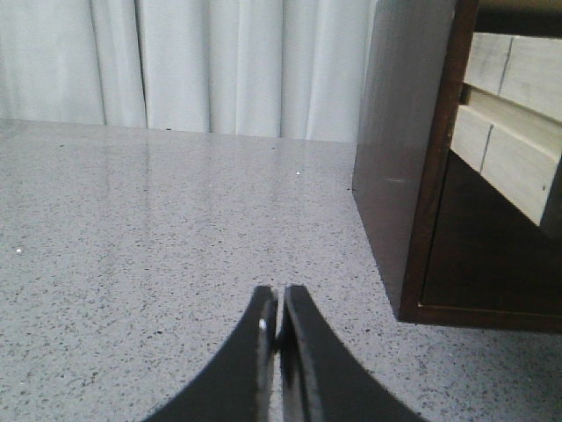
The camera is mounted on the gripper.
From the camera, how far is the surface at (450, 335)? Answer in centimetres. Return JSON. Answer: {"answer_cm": 27.2}
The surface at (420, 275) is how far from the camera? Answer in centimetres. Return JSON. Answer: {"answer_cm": 26.9}
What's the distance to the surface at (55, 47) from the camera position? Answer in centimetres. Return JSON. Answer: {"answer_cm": 70.3}
